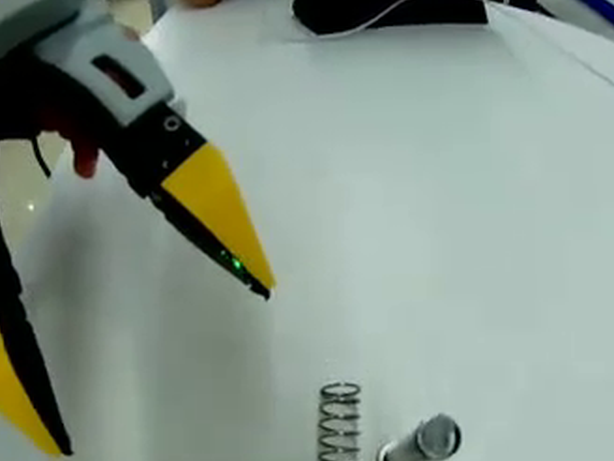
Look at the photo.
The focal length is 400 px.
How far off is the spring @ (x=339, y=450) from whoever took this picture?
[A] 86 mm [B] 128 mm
[B]
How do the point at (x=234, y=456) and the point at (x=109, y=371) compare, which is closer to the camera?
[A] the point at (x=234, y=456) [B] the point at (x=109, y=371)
[A]
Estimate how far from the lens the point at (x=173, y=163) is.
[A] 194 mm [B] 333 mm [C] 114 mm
[C]
